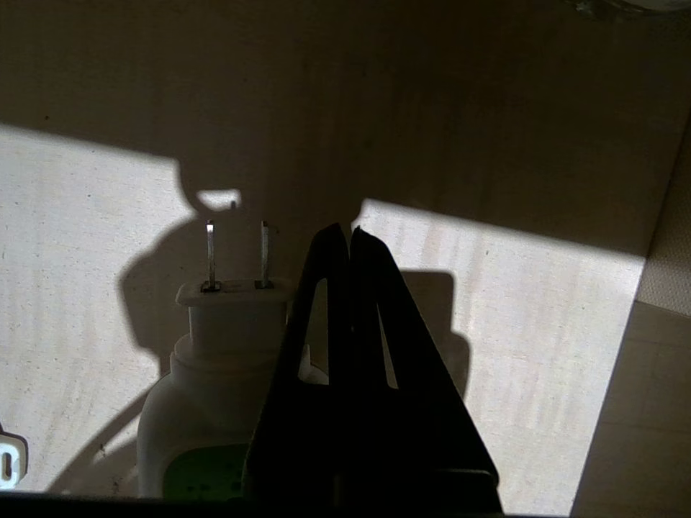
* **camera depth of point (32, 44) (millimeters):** 151
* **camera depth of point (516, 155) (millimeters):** 189
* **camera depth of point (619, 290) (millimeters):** 206
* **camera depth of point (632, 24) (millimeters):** 189
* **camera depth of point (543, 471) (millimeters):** 212
